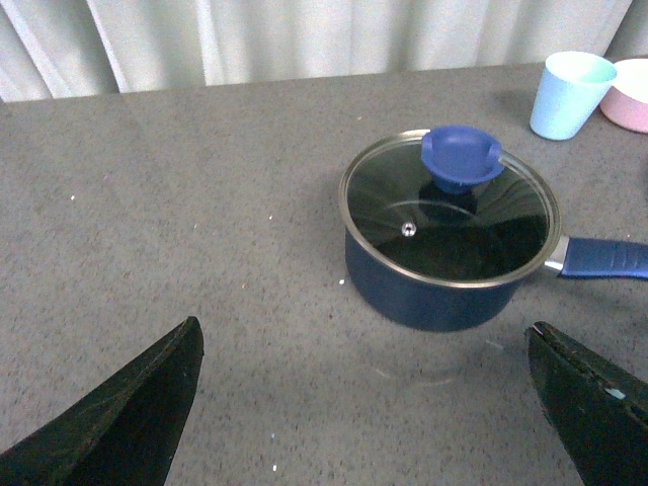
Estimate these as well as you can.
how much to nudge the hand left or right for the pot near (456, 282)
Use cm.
7.8 centimeters to the right.

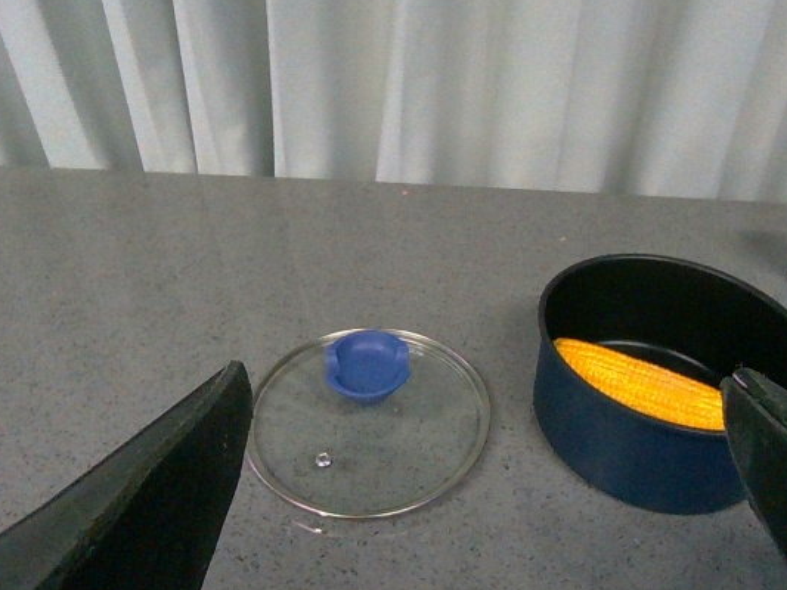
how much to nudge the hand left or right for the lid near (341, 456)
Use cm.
6.3 centimeters to the left.

